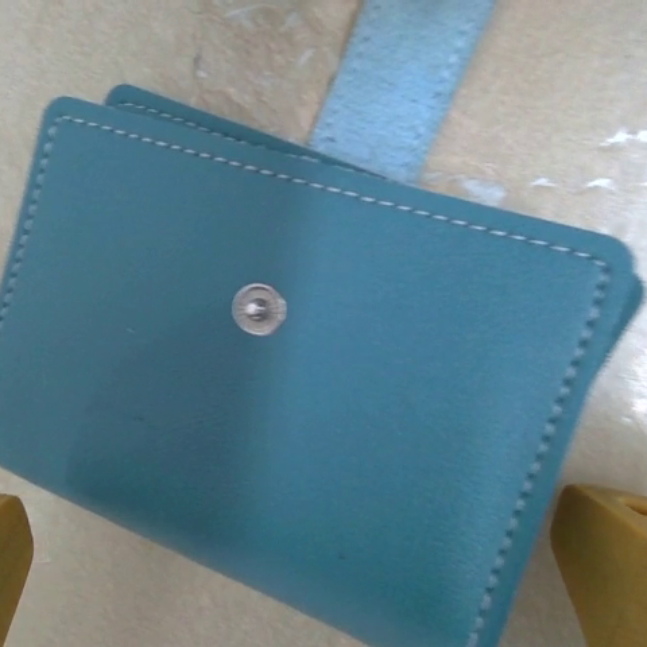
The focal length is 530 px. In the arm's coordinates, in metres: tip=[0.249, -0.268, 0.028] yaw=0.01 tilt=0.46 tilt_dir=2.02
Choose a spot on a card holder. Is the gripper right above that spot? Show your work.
Card holder: pixel (301, 405)
Where the gripper would land: (286, 511)
Error right in the picture ≈ 0.004 m
Error up in the picture ≈ 0.020 m
Picture right, in the arm's axes = (cos(yaw), sin(yaw)) = (cos(0.01), sin(0.01)) = (1.000, 0.010)
Picture up, in the arm's axes = (-sin(yaw), cos(yaw)) = (-0.010, 1.000)
Move = error right × picture right + error up × picture up = 0.004 × (1.000, 0.010) + 0.020 × (-0.010, 1.000) = (0.004, 0.020) m
Target = tip + move = (0.249, -0.268) + (0.004, 0.020) = (0.253, -0.248) m
Distance to move = √(0.004² + 0.020²) = 0.02040 m
Lined up (within 0.02 m)? 0.02040 ≥ 0.02, so no
